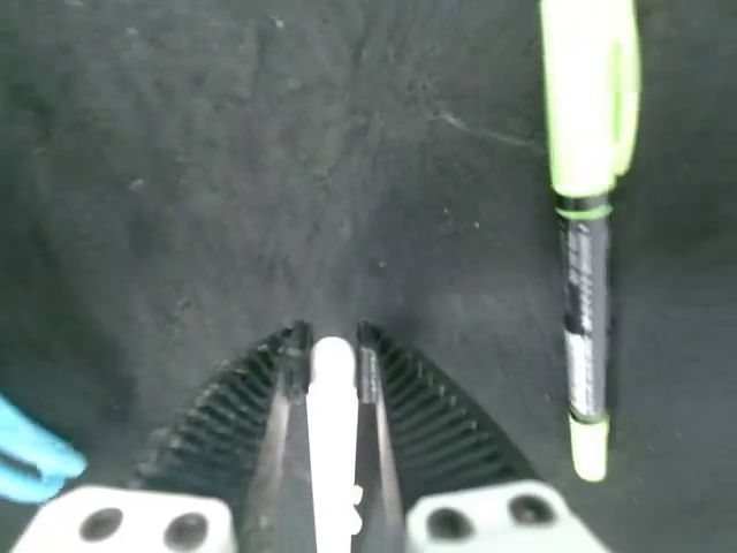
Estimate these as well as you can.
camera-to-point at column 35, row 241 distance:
5.4 inches
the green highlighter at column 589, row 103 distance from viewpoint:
4.0 inches
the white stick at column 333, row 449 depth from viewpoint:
5.1 inches
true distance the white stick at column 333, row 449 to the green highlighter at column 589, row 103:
3.8 inches
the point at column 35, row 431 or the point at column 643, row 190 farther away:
the point at column 35, row 431
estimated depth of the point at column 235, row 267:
5.4 inches
